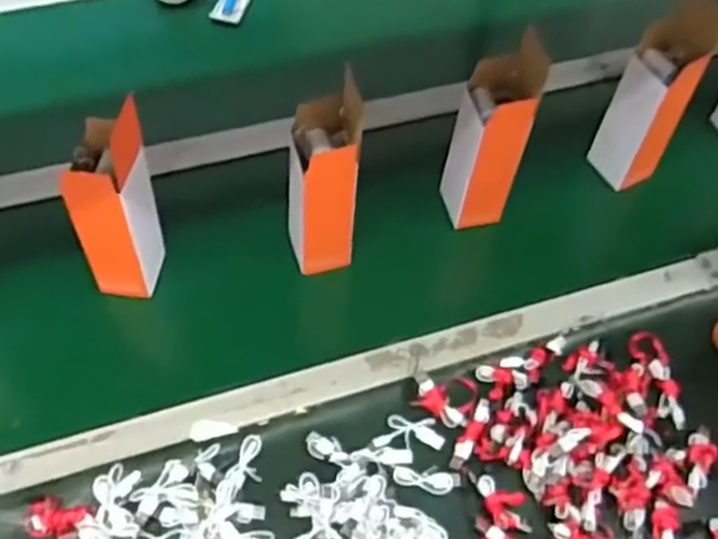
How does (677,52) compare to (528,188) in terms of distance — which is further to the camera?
(528,188)

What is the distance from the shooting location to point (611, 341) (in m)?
0.86

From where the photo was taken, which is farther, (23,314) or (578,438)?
(23,314)

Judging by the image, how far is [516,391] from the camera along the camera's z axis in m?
0.82

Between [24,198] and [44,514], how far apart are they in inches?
15.24

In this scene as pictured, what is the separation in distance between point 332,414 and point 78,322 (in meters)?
0.39

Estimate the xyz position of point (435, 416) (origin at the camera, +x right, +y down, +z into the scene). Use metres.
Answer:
(0.078, 0.150, 0.802)

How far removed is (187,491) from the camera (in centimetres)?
73.5

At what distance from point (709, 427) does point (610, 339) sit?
0.13 metres

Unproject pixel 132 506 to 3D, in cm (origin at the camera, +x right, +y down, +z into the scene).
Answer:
(-20.7, 21.7, 72.7)

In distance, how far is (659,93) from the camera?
86.6 cm

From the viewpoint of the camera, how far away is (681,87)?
85.4cm

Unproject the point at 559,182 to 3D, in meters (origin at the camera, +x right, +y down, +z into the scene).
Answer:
(0.264, -0.115, 1.043)

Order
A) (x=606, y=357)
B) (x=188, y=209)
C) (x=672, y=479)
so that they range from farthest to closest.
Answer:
(x=188, y=209) > (x=606, y=357) > (x=672, y=479)

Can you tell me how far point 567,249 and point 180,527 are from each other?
633 millimetres

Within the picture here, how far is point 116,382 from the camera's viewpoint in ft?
3.30

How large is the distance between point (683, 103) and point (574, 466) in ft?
1.37

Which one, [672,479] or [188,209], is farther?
[188,209]

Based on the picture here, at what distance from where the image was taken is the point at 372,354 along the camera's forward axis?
84.7 centimetres

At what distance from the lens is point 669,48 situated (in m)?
0.88

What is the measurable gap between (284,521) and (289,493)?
27 millimetres

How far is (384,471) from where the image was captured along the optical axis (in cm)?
77.0

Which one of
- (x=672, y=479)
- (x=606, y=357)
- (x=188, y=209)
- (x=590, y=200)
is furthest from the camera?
(x=590, y=200)
